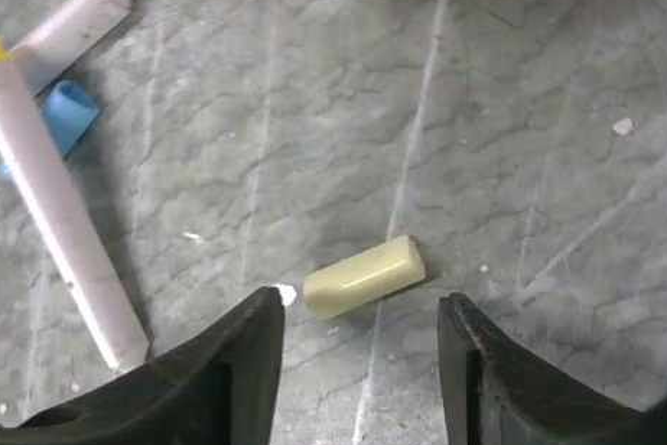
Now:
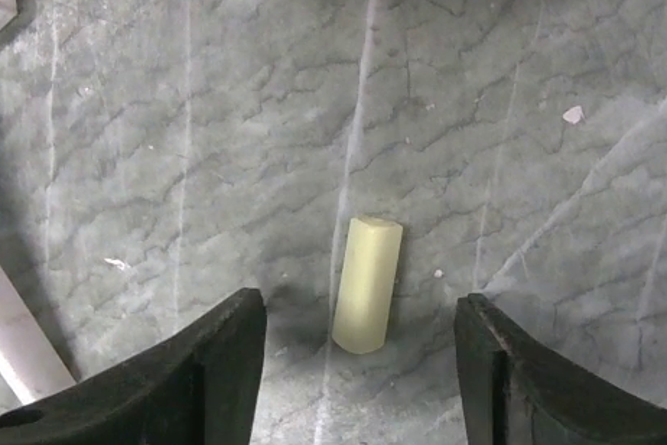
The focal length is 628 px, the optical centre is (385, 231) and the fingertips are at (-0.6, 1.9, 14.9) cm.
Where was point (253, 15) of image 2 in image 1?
[331, 21]
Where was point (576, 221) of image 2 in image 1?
[620, 229]
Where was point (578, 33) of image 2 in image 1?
[631, 50]
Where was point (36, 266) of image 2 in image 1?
[125, 235]
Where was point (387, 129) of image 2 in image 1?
[445, 130]
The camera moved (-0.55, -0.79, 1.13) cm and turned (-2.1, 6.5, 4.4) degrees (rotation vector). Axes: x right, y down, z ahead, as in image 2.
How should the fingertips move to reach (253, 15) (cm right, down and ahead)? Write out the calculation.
In image 1: (331, 21)
Lens distortion: small
Without the rotation = (331, 21) rotated by (2.1, -6.5, -4.4) degrees = (240, -1)
Parallax in y = -1 - 15 = -16 px
Pixels from centre = -1 - 231 = -232 px
Depth = (focal length × move down - pixels from centre × move ahead) / parallax = (628 × (-0.79) - (-232) × 1.13) / (-16) = (-496.12 - (-262.16)) / (-16) = -233.96 / (-16) = 14.6 cm
Right of the camera = (x - centre x) × depth / focal length = (253 - 385) × 14.6 / 628 = -3.1 cm
Down from the camera = (y - centre y) × depth / focal length = (15 - 231) × 14.6 / 628 = -5.0 cm
From the fingertips = (right, down, depth) - fingertips = (-3.1, -5.0, 14.6) - (-0.6, 1.9, 14.9) = (-2.5, -6.9, -0.3) cm
Between the fingers? no
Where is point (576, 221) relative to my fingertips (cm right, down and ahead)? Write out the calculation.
In image 1: (620, 229)
Lens distortion: small
Without the rotation = (620, 229) rotated by (2.1, -6.5, -4.4) degrees = (540, 192)
Parallax in x = 540 - 576 = -36 px
Pixels from centre = 540 - 385 = 155 px
Depth = (focal length × move right - pixels from centre × move ahead) / parallax = (628 × (-0.55) - 155 × 1.13) / (-36) = (-345.4 - 175.15) / (-36) = -520.55 / (-36) = 14.5 cm
Right of the camera = (x - centre x) × depth / focal length = (576 - 385) × 14.5 / 628 = 4.4 cm
Down from the camera = (y - centre y) × depth / focal length = (221 - 231) × 14.5 / 628 = -0.2 cm
From the fingertips = (right, down, depth) - fingertips = (4.4, -0.2, 14.5) - (-0.6, 1.9, 14.9) = (5.0, -2.1, -0.4) cm
Between the fingers? maybe
